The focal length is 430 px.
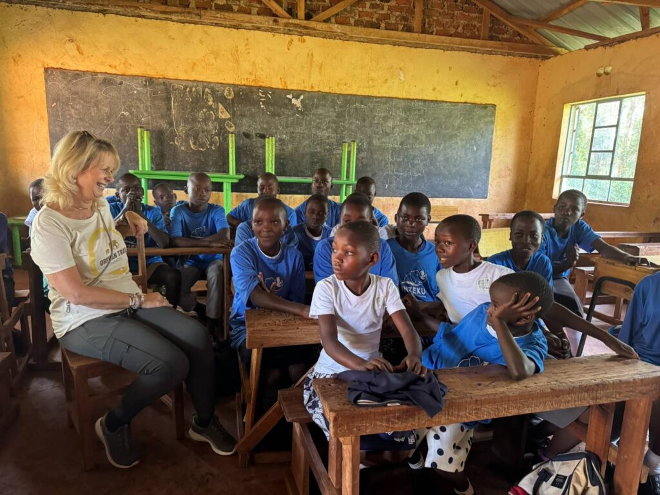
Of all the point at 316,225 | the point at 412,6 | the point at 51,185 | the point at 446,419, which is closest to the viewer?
the point at 446,419

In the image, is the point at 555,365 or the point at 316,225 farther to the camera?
the point at 316,225

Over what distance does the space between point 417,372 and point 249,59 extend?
5631mm

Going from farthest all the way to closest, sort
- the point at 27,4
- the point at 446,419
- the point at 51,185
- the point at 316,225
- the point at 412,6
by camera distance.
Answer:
the point at 412,6
the point at 27,4
the point at 316,225
the point at 51,185
the point at 446,419

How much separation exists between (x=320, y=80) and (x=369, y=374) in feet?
18.8

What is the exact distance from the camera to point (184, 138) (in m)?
5.81

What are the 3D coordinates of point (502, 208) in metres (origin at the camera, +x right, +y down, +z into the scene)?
(2.92, -0.66, 7.35)

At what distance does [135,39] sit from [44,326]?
429 centimetres

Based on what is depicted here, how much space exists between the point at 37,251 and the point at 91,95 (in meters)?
4.69

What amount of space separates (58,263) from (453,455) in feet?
5.28

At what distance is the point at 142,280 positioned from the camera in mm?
2262

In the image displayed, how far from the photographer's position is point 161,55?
18.4 feet

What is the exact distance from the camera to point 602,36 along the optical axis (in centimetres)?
599

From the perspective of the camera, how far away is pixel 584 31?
6164 mm

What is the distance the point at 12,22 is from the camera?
515 cm

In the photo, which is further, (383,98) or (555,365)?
(383,98)

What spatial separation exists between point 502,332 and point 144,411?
1.87 m

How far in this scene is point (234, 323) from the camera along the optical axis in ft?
7.03

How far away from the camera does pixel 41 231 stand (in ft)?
5.36

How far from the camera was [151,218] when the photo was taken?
3.32 meters

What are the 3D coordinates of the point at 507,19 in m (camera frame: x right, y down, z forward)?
(2.73, -3.51, 6.67)

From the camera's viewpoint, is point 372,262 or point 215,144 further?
point 215,144

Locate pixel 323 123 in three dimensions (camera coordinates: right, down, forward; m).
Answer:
(-0.09, -1.80, 6.30)
